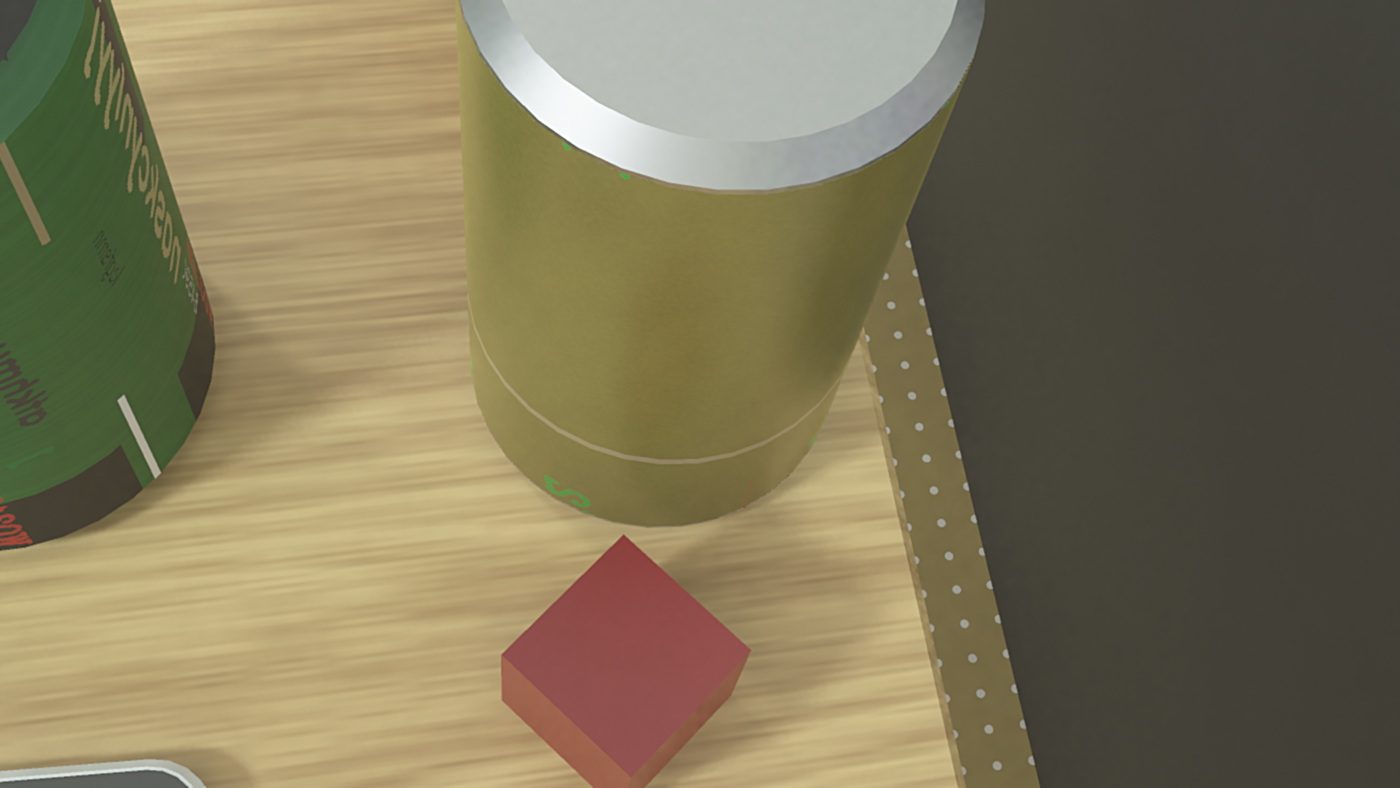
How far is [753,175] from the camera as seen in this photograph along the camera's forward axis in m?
0.21

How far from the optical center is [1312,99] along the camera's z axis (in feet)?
2.47

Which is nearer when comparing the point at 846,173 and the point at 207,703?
the point at 846,173

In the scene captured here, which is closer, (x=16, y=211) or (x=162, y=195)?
(x=16, y=211)

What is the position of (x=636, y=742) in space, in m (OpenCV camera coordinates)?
(-0.010, 0.053, 0.270)

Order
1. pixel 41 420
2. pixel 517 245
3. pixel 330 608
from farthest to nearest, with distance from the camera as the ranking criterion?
pixel 330 608 > pixel 41 420 > pixel 517 245

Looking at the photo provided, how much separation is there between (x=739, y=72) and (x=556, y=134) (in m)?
0.02

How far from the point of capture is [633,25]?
0.21 metres

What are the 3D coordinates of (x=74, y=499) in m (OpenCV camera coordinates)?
(-0.101, 0.017, 0.287)

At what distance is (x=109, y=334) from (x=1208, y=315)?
701mm

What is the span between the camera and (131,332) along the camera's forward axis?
0.866 ft

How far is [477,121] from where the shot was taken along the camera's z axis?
0.743 ft

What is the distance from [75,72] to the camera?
21.7 cm

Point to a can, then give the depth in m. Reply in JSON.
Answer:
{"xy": [685, 228], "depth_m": 0.214}

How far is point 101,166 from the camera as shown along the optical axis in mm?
233

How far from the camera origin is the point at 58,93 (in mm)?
214

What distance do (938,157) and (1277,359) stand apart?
50.1 centimetres

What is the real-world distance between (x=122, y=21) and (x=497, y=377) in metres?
0.12
